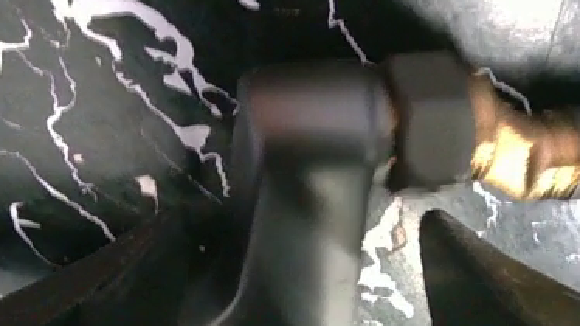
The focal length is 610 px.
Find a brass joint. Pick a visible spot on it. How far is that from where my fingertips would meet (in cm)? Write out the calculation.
Where the fingertips would meet: pixel (304, 219), depth ≈ 14.9 cm
Brass joint: pixel (529, 154), depth ≈ 12.6 cm
Ahead = object depth - fingertip depth = 12.6 - 14.9 = -2.3 cm
Right of the fingertips ≈ 4.7 cm
Down from the fingertips ≈ -1.6 cm
Straight-line distance = √(ahead² + right² + down²) = √((-2.3)² + 4.7² + (-1.6)²) = 5.5 cm
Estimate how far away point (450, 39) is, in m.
0.134
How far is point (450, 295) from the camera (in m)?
0.114
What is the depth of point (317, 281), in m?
0.125
